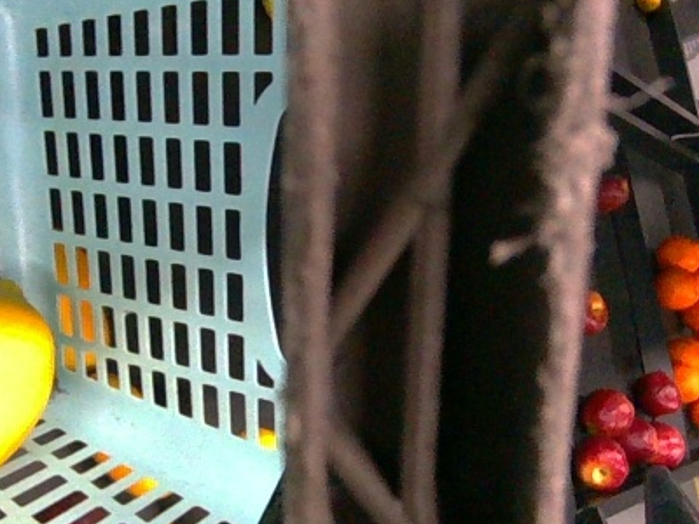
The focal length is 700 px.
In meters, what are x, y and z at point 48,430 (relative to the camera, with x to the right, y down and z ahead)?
(-0.142, 0.079, 0.318)

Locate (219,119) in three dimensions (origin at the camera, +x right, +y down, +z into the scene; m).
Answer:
(-0.049, -0.053, 0.259)

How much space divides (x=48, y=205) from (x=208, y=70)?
0.390 ft

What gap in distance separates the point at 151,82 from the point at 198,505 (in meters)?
0.174

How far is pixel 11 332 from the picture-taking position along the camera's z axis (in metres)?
0.282

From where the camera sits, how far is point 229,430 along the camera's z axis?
300mm

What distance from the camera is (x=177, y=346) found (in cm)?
30.2

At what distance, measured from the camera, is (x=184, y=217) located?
281 mm

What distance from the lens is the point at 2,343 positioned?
0.277 metres

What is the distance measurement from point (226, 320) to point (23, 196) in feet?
0.397

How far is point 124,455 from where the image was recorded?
1.011ft

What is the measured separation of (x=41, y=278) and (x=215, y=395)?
4.28 inches

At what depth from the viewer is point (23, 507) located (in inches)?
10.75

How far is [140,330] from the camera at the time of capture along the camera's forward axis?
0.310 m

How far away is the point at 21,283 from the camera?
327 mm

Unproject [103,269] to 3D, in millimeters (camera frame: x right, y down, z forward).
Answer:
(-112, 4, 312)

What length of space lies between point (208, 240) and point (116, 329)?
0.075 m
